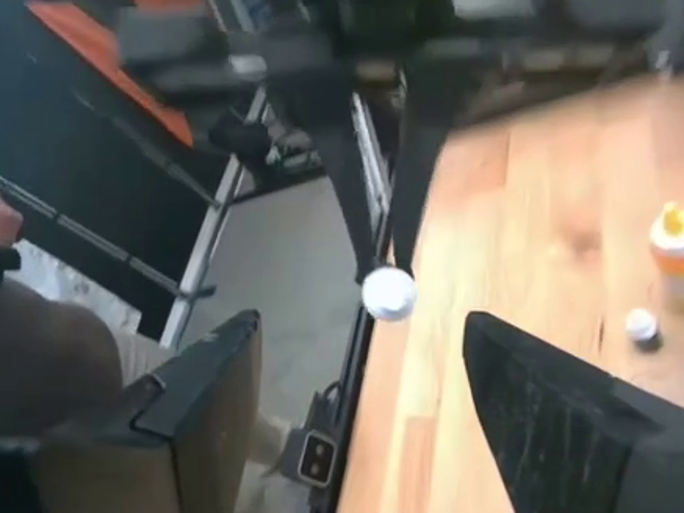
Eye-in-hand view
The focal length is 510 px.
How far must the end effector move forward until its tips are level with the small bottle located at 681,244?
approximately 0.212 metres
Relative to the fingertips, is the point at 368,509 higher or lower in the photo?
lower
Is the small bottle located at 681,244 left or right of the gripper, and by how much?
0.227 metres to the right
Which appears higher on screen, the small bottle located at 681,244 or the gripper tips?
the small bottle located at 681,244
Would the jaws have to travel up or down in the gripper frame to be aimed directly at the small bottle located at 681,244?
down
